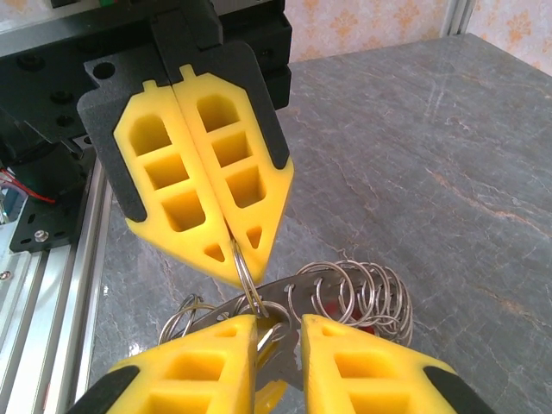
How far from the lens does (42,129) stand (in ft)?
0.38

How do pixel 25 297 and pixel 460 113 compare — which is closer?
pixel 25 297

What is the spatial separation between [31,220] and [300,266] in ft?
1.05

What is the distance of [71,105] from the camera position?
11.3cm

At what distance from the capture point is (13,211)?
0.41 meters

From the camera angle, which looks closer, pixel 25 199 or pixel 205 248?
pixel 205 248

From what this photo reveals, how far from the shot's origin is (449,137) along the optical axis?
0.46 m

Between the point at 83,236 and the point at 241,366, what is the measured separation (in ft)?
1.23

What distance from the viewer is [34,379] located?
0.27 m

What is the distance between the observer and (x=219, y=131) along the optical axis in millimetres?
99

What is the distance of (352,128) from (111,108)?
0.43 m

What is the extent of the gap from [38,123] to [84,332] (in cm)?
25.1

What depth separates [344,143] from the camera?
1.523 feet

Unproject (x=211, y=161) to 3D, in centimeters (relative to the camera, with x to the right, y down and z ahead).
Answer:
(-2.0, -1.2, 9.8)

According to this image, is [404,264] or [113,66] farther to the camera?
[404,264]

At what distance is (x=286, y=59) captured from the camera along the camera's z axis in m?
0.14

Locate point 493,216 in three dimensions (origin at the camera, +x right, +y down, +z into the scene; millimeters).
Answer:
(230, 14, 359)
